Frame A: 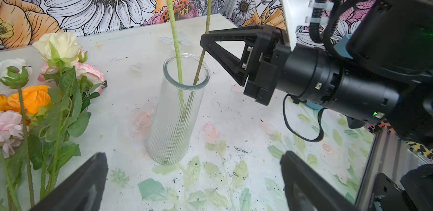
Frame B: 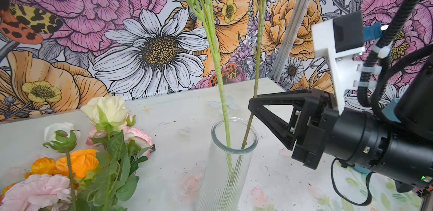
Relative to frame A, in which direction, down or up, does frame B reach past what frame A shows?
up
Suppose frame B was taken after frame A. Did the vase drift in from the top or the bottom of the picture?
the top
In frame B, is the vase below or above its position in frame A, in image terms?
below
